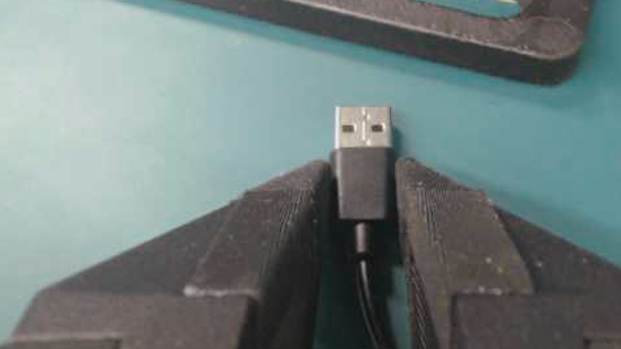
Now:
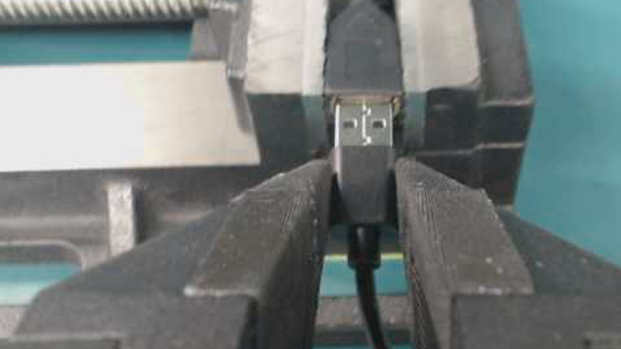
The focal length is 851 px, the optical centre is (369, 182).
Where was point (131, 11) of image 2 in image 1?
out of view
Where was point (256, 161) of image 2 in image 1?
out of view
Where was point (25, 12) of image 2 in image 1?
out of view
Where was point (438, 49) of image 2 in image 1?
out of view
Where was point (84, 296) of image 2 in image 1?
on the gripper
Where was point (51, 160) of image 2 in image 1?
out of view
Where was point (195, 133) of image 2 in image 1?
out of view
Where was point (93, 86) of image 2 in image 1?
out of view
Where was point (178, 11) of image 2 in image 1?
out of view
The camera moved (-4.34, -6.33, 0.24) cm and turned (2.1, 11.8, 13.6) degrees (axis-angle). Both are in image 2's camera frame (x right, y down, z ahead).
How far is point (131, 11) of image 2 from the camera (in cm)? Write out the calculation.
In image 1: out of view, so can't triangulate
Estimated depth ≈ 21.6 cm
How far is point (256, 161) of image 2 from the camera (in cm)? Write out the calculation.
In image 1: out of view, so can't triangulate
Estimated depth ≈ 20.2 cm
